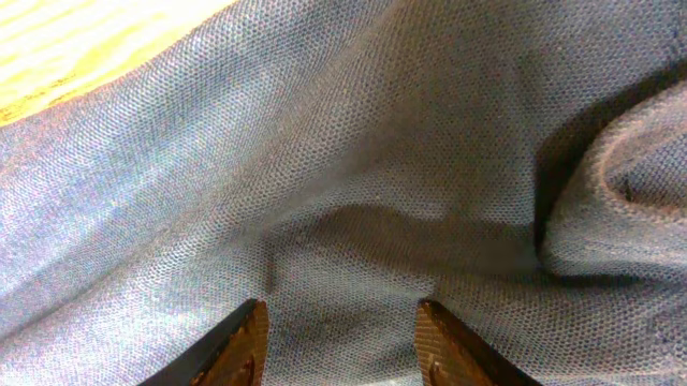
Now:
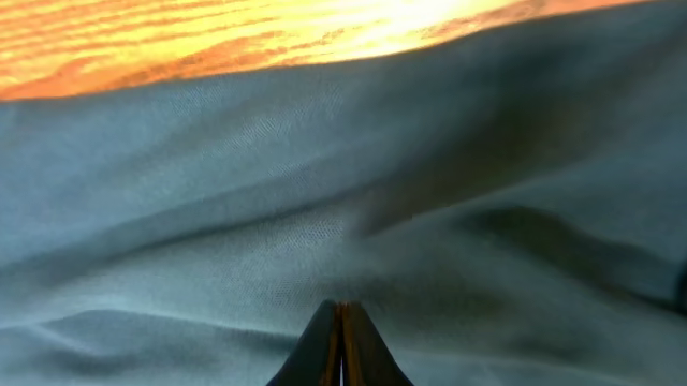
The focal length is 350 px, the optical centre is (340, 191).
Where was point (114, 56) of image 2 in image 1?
out of view
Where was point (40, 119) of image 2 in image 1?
out of view
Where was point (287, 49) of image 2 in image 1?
[46, 90]
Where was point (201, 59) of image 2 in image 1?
out of view
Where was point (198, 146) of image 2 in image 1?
out of view
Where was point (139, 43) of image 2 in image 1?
out of view
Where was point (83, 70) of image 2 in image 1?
out of view
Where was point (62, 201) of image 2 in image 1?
out of view
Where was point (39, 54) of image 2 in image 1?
out of view
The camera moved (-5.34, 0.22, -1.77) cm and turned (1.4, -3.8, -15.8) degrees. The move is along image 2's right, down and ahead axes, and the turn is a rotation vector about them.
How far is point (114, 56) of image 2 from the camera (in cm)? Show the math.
In image 1: out of view, so can't triangulate
Depth: about 15.6 cm
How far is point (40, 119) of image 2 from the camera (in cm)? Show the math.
In image 1: out of view, so can't triangulate
Depth: about 17.0 cm
